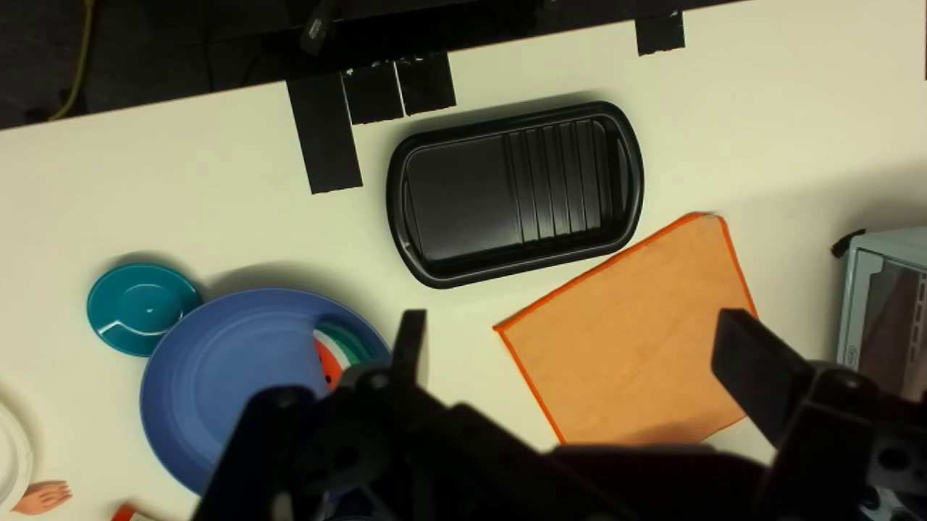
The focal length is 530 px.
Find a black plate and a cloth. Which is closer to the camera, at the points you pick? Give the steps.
Black plate: at (515, 193), depth ≈ 54.3 cm
Cloth: at (628, 347), depth ≈ 61.2 cm
Compare the depths: 54.3 < 61.2
Closer to the camera: black plate
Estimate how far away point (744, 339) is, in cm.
14.2
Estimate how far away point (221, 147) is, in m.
0.491
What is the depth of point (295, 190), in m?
0.512
